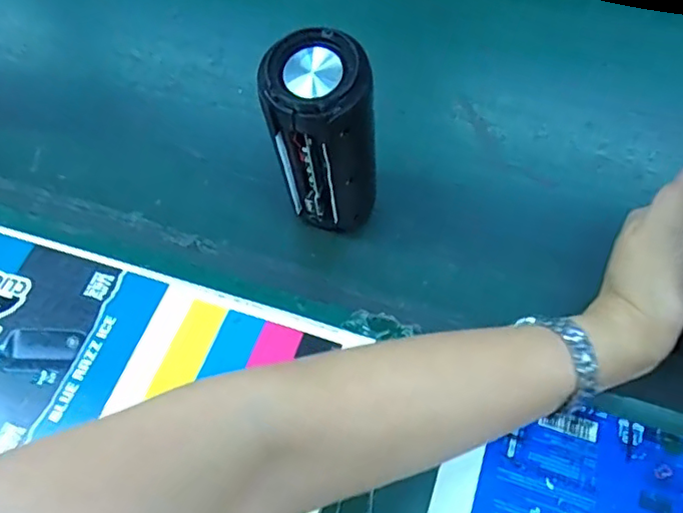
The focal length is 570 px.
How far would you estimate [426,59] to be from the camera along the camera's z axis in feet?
1.62

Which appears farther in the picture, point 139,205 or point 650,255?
point 139,205

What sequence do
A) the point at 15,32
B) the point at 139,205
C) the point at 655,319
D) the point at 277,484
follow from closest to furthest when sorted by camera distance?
the point at 277,484 → the point at 655,319 → the point at 139,205 → the point at 15,32

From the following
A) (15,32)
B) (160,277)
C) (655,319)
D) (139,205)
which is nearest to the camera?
(655,319)

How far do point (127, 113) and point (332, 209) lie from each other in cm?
22.7

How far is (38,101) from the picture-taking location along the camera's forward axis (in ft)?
1.65

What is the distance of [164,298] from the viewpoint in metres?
0.39

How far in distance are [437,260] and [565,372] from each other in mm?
137

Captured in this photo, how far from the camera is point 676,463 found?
32.3cm

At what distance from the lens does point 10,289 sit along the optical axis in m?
0.40

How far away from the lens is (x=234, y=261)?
0.42 m

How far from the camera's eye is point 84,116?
493 mm

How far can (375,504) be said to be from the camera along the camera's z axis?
0.32 metres

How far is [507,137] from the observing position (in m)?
0.46

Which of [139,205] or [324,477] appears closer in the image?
[324,477]

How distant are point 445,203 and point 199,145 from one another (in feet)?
0.67

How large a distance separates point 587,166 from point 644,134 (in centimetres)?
5.3

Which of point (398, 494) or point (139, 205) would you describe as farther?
point (139, 205)

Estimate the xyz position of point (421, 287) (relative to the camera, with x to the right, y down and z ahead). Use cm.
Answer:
(5.6, 2.2, 40.5)

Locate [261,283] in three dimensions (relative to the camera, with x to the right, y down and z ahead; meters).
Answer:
(-0.056, 0.019, 0.405)

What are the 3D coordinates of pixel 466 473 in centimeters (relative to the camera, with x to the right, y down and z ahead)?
(7.1, 12.3, 32.6)

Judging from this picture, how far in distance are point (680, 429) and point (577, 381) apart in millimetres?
85
